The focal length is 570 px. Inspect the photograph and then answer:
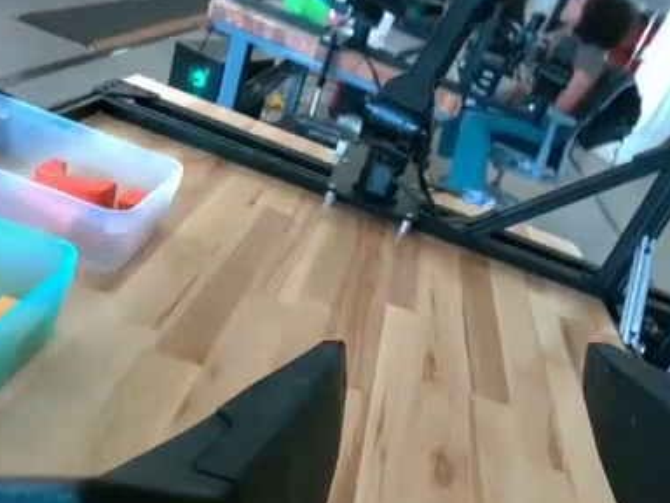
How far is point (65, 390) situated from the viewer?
389 mm

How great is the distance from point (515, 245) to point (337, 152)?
0.320 meters

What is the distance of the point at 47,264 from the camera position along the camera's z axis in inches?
16.54

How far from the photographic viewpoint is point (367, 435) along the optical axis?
0.420m

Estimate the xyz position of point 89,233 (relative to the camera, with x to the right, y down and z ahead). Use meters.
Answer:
(-0.188, -0.014, 0.475)

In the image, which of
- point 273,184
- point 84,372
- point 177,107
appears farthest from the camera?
point 177,107

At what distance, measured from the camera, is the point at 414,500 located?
0.378m

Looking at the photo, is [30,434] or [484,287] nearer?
[30,434]

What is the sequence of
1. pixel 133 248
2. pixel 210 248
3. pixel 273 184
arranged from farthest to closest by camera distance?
1. pixel 273 184
2. pixel 210 248
3. pixel 133 248

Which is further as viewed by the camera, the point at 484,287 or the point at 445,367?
the point at 484,287

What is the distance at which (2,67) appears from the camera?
9.648 ft

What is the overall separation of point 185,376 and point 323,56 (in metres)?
1.520

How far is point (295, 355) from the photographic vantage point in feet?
1.582

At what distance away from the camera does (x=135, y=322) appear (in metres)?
0.463

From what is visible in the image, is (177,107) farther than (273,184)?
Yes

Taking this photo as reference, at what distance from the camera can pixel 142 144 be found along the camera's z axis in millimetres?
739

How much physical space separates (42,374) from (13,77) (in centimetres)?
289.5

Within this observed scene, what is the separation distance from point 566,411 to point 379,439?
21.7cm

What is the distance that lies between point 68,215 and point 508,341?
0.430 m

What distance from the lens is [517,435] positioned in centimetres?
46.8

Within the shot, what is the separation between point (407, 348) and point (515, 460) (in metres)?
0.145

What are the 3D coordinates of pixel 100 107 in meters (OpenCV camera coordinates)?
(-0.289, -0.180, 0.767)

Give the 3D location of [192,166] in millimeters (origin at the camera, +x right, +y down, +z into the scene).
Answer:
(-169, -103, 729)
